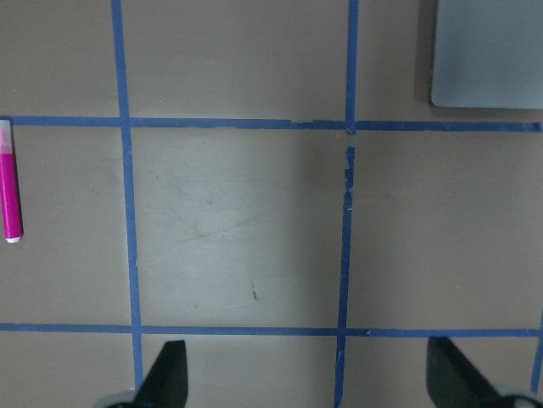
Query: How far must you still advance to be level with the pen?
Options: 269mm | 148mm
Result: 269mm
Query: How big is the sideways gap from the hand to the pen, and which way?
Options: 298mm left | 298mm right
Result: 298mm left
Query: Vertical misalignment, gripper frame, to the pen: how much and which way?
Options: 59mm down | 59mm up
Result: 59mm up
